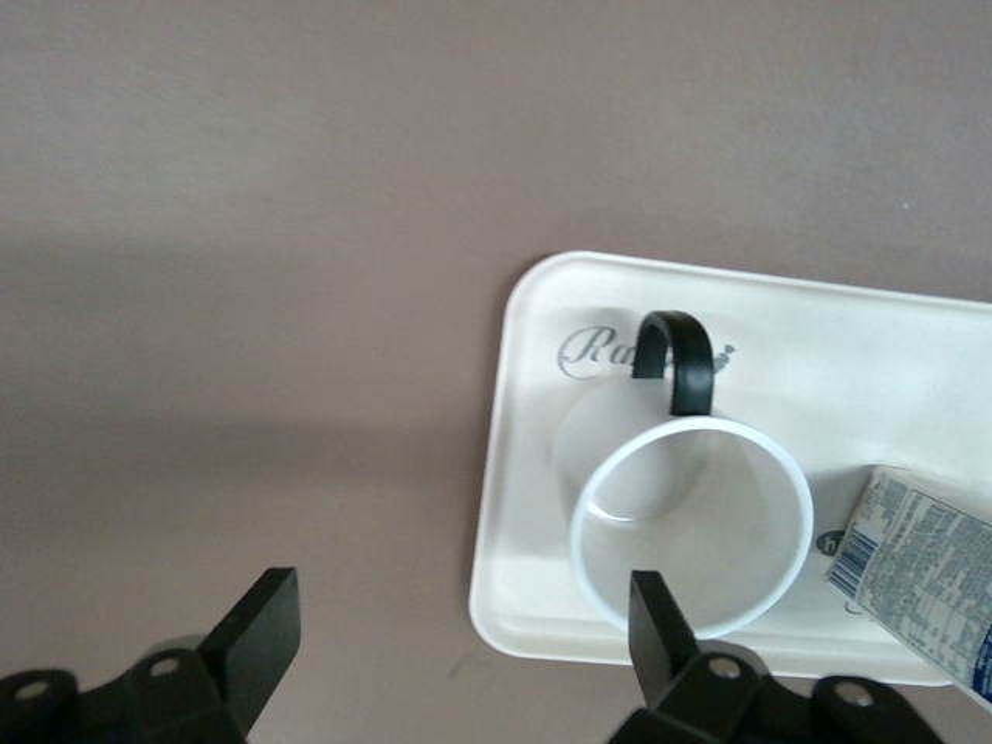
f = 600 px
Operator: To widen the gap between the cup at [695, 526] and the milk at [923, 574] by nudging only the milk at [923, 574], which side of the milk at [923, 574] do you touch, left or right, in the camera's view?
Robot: Left
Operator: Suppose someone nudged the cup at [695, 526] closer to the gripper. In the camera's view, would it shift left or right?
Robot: Left
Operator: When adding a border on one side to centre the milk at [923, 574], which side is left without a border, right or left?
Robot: Left
